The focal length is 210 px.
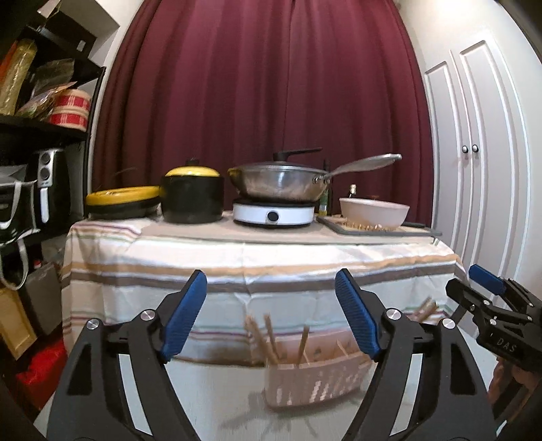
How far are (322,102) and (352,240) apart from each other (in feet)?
2.325

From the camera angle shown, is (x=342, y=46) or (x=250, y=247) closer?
(x=250, y=247)

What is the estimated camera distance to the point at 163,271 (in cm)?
42.4

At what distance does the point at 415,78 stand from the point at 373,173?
2.018 ft

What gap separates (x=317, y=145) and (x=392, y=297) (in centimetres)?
73.9

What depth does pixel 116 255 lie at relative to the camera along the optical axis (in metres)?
0.421

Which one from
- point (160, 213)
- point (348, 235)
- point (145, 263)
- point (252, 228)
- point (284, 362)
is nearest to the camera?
point (284, 362)

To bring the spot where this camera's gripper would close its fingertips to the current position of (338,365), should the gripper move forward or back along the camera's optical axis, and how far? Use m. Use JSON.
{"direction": "forward", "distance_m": 0.105}

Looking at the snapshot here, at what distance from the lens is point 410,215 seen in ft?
2.763

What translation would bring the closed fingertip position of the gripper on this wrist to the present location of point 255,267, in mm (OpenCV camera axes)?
(-34, 69, 310)

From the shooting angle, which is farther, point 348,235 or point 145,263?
point 348,235

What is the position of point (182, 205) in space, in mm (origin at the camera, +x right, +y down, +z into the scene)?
(-265, -41, 582)

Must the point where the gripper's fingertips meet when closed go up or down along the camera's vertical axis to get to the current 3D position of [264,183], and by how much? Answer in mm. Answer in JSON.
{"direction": "up", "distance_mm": 128}

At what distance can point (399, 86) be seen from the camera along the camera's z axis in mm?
766

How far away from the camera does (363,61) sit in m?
0.813

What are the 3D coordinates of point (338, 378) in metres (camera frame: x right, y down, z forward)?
(0.106, 0.249, 0.245)

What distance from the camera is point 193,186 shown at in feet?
1.893

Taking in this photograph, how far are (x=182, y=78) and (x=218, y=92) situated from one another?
21.1cm

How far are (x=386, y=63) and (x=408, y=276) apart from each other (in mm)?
1112

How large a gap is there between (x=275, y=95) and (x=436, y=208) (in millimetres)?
1043

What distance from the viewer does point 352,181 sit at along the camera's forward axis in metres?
0.958

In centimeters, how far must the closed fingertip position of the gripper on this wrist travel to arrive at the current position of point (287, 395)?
26.8

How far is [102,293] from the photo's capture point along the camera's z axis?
1.423ft

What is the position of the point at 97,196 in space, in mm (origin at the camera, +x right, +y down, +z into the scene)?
(-548, -70, 489)

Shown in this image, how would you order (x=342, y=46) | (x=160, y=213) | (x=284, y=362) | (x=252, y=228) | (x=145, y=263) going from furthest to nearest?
1. (x=342, y=46)
2. (x=160, y=213)
3. (x=252, y=228)
4. (x=145, y=263)
5. (x=284, y=362)

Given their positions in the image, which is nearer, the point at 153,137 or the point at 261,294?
the point at 261,294

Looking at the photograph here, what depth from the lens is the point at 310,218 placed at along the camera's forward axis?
615 millimetres
